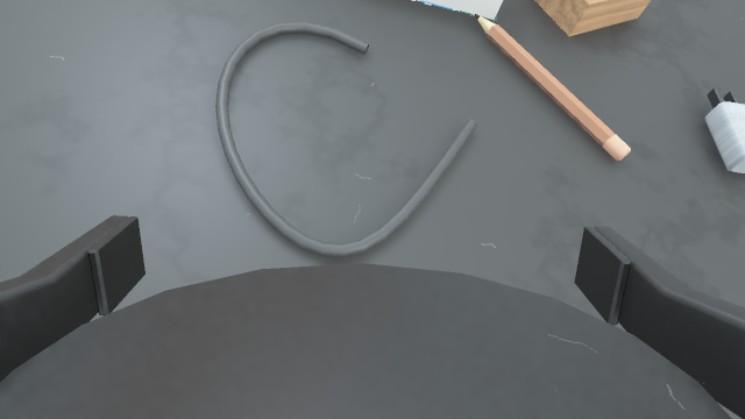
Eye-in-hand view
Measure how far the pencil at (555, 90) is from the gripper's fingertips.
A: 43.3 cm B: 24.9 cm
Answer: B: 24.9 cm
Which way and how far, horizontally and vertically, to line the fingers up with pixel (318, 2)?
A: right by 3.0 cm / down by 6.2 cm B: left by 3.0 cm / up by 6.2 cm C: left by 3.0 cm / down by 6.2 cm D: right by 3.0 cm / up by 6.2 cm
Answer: B: left by 3.0 cm / up by 6.2 cm
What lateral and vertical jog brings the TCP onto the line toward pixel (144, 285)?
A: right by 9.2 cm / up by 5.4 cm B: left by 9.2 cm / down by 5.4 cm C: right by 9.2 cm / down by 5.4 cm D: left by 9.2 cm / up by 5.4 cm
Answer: B: left by 9.2 cm / down by 5.4 cm
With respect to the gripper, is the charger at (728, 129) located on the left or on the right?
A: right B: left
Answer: A: right
